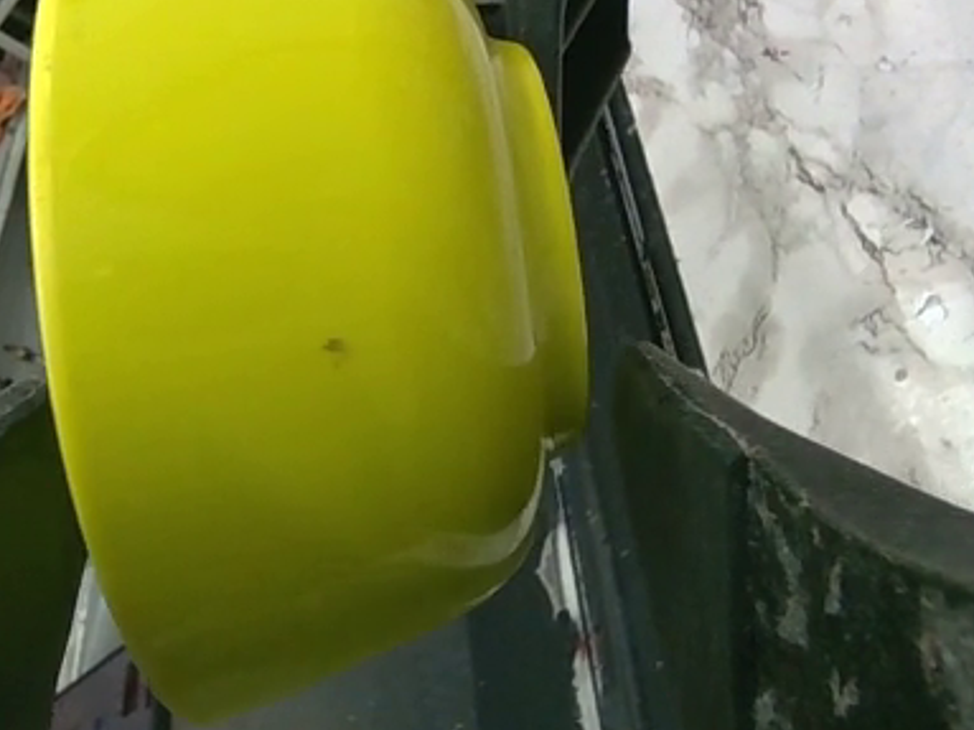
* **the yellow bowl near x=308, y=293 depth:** 0.09 m
